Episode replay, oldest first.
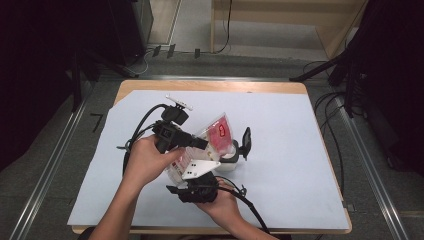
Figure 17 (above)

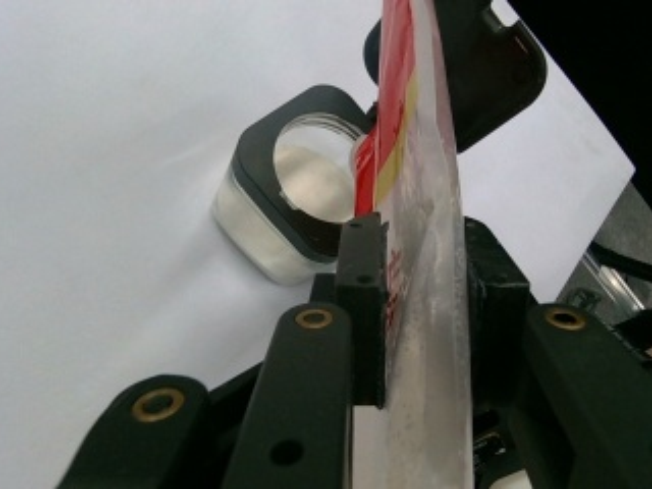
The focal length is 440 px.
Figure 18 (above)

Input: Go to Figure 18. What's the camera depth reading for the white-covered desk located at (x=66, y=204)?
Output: 24.3 centimetres
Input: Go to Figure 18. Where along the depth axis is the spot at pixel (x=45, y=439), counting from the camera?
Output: 21.6 centimetres
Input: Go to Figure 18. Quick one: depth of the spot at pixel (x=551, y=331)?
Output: 6.9 centimetres
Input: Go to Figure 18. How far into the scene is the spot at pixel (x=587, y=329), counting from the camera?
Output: 6.8 centimetres
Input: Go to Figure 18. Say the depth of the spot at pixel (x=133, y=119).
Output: 26.7 centimetres
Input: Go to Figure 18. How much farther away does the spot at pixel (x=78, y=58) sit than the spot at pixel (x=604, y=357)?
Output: 20.3 centimetres
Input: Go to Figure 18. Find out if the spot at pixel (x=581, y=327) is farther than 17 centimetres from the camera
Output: Nope
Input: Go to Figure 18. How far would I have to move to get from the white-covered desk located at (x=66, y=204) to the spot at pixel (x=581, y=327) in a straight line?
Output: 25.1 centimetres
